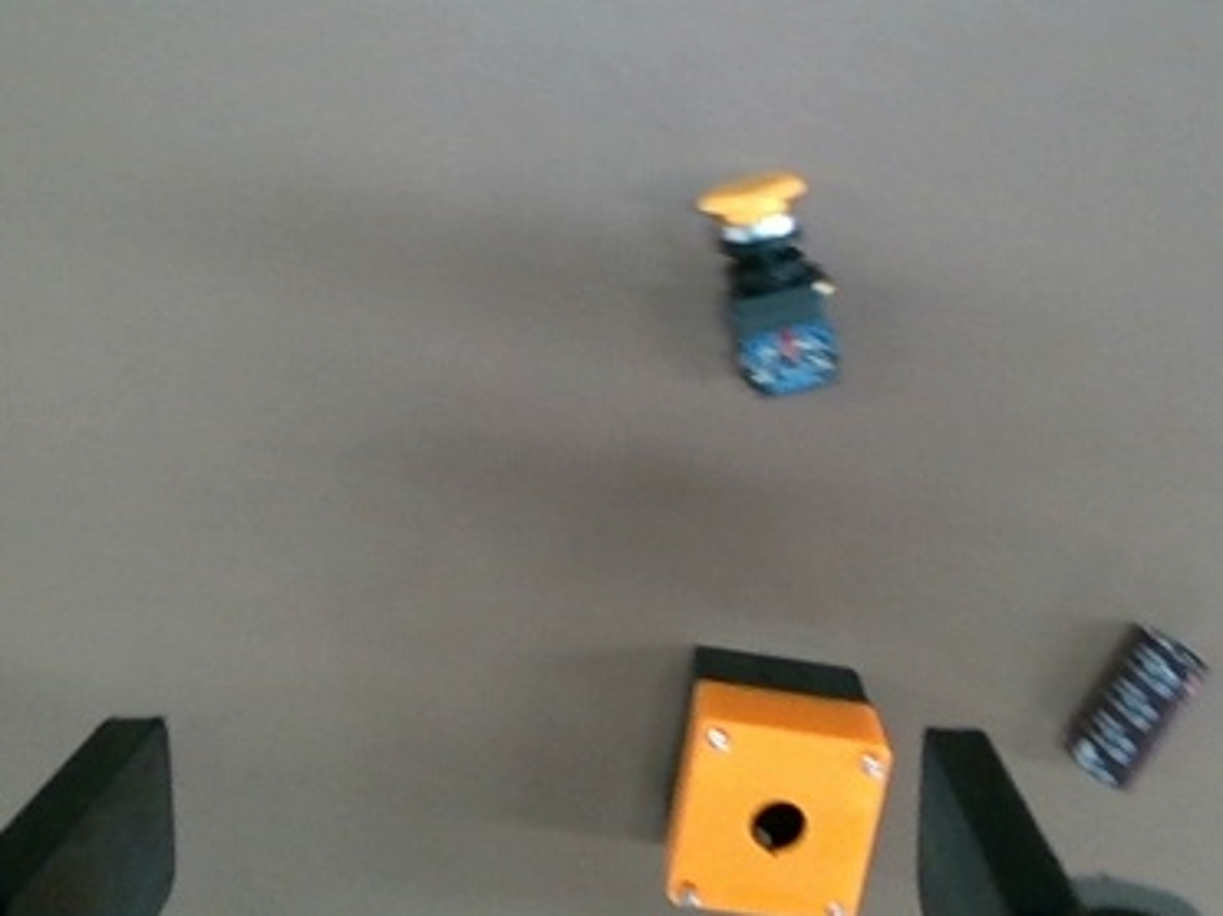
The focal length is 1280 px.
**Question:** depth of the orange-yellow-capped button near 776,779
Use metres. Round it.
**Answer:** 0.47m.

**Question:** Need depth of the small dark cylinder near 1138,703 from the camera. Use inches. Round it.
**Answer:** 20in.

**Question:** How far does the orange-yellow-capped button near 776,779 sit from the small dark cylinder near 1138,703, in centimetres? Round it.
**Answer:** 16cm.

